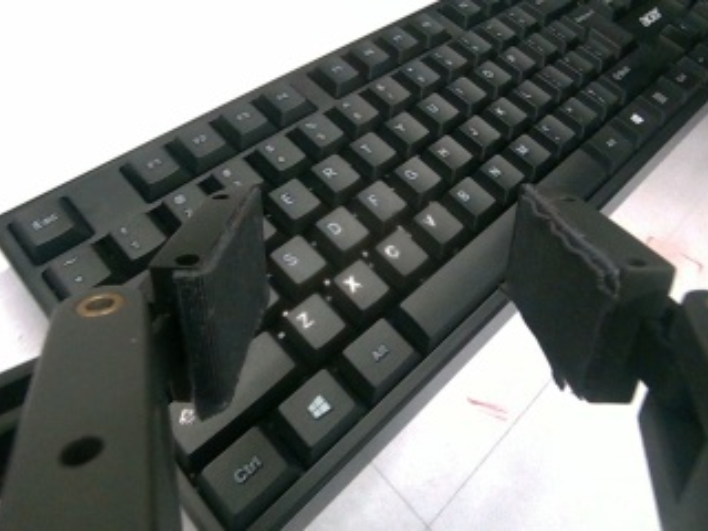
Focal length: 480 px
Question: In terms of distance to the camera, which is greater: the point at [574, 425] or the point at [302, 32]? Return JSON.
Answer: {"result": "point at [302, 32]"}

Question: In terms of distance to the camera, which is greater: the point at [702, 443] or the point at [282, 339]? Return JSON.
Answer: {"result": "point at [282, 339]"}

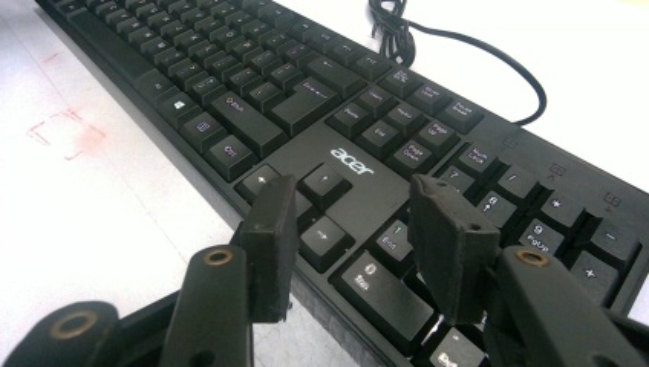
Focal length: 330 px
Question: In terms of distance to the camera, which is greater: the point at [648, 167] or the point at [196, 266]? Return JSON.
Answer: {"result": "point at [648, 167]"}

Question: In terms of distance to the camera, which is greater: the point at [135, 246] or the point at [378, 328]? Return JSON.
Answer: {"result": "point at [135, 246]"}

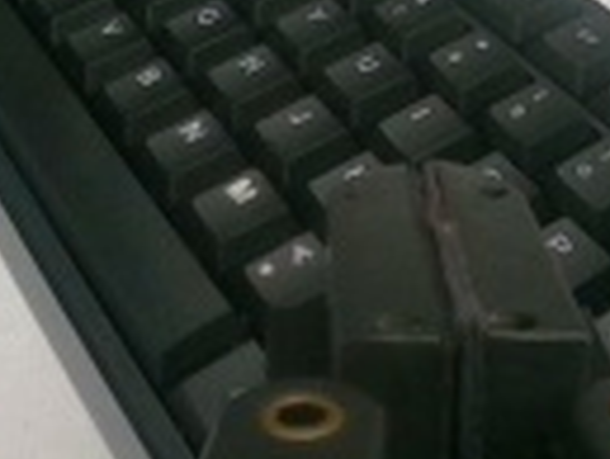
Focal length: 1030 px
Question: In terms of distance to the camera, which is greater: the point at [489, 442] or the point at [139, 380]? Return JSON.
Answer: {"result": "point at [139, 380]"}

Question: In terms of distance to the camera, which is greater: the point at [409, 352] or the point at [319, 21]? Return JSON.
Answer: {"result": "point at [319, 21]"}

